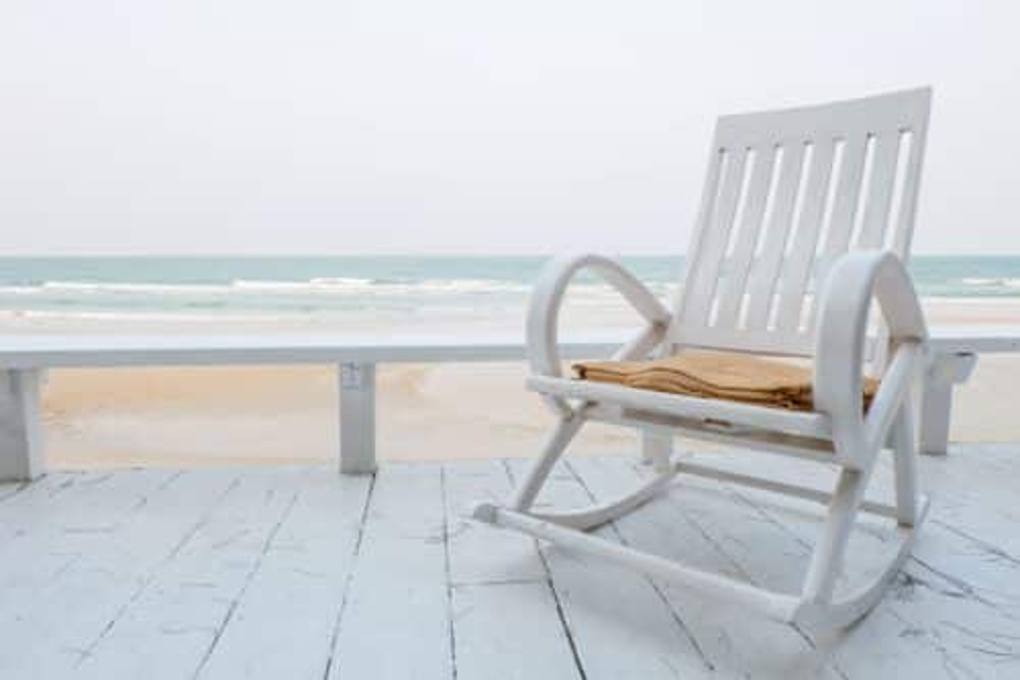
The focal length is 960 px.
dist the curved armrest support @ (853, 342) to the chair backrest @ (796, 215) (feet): 2
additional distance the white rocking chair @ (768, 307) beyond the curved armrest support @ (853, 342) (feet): 2
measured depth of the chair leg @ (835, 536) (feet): 5
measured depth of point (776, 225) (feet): 6
